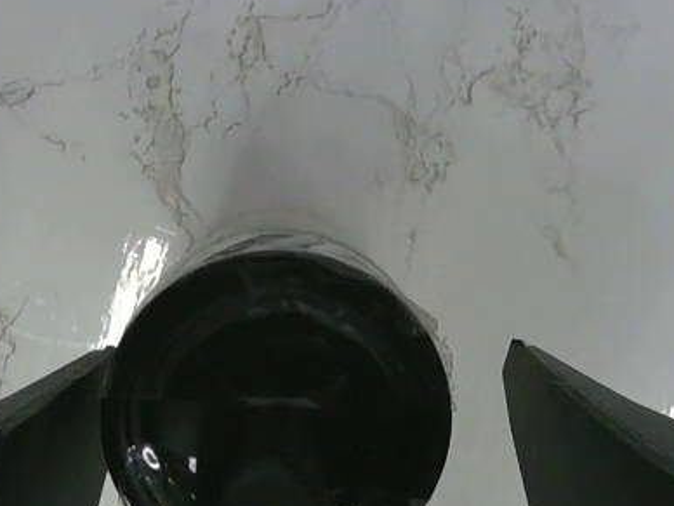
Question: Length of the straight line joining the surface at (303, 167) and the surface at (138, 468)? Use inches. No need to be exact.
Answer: 5 in

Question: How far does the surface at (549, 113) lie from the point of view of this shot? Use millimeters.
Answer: 225 mm

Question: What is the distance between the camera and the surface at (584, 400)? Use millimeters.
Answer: 109 mm

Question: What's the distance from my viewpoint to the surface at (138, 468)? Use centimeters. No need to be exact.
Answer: 11 cm

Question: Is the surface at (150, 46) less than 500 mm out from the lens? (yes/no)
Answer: Yes

